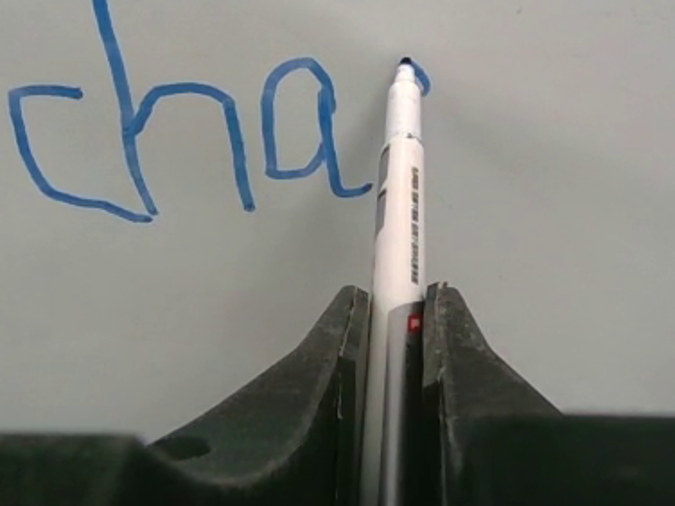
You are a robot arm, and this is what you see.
**Verify: the point at (566, 289) has smaller depth from the camera than the point at (327, 90).**
No

**distance the point at (639, 33) and the point at (526, 97)
Answer in centimetres. Use a full sentence.**
In the real scene, the point at (639, 33) and the point at (526, 97) are separated by 3.4 cm, point to point.

**Give me the depth of the point at (250, 191). Answer in centimetres. Use a full sentence.**
The camera depth at the point at (250, 191) is 21.4 cm.

**Give me the range from the camera to the point at (526, 97). Answer in centimetres. Use a full sentence.**
The point at (526, 97) has a depth from the camera of 20.3 cm.

**Depth reading at the point at (169, 194)? Answer in centimetres. Use a full sentence.**
Relative to the camera, the point at (169, 194) sits at a depth of 21.1 cm.

**Give me the depth of the point at (639, 33). Answer in centimetres. Use a full sentence.**
The point at (639, 33) lies at roughly 19.4 cm from the camera.

**For the log: distance between the point at (566, 289) and the point at (564, 0)? Answer in centimetres. Use a full sentence.**
Between the point at (566, 289) and the point at (564, 0), the distance is 10.2 cm.

**Does the point at (564, 0) fall at a range of less than 8.1 cm from the camera?**
No

